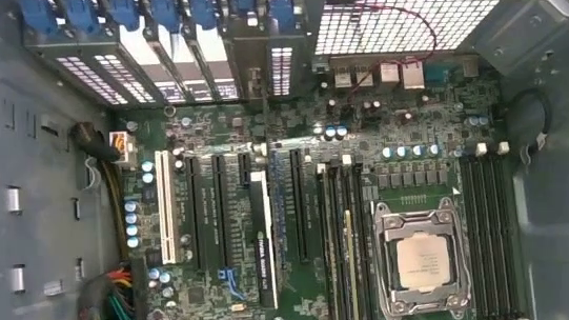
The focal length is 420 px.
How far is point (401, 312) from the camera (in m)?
0.340
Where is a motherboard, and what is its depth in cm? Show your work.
Position in the image: (319, 225)
Edge pixels: (147, 275), (516, 235)
Size in pixels = √((516 − 147)² + (275 − 235)²) = 371 px
Physical size ≈ 30.4 cm
Depth = focal length × physical size / size in pixels = 420 × 30.4 / 371 = 34.4 cm
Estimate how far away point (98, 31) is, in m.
0.221
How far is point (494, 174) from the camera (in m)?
0.359
